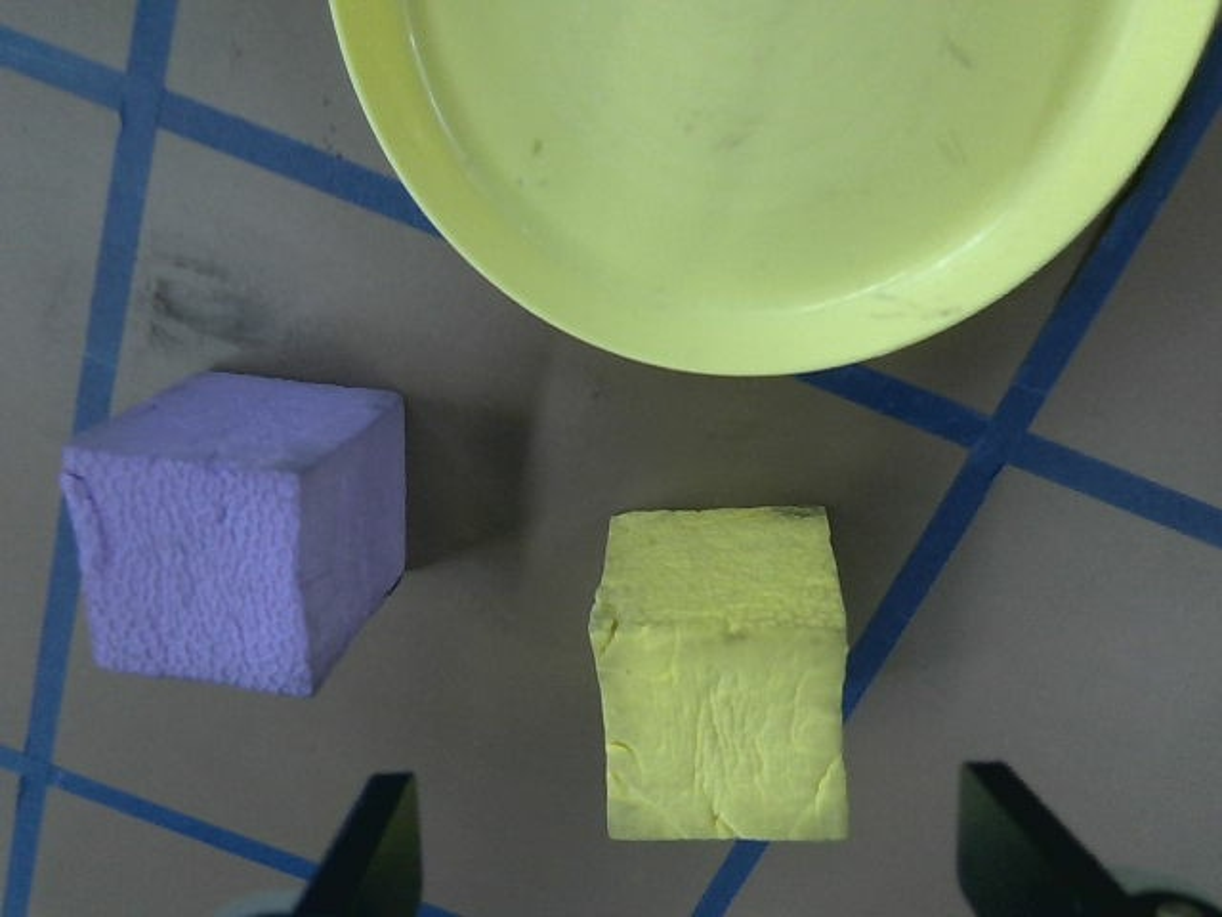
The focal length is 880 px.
(1) Which side of the purple block at (235,530), right or left as the camera sees it, would you poke so that it slides closer to the yellow block at (724,673)?
Solution: left
(2) If you rotated the image a full 360 degrees, which side of the purple block at (235,530) would the yellow block at (724,673) be on, right or left?
Solution: right
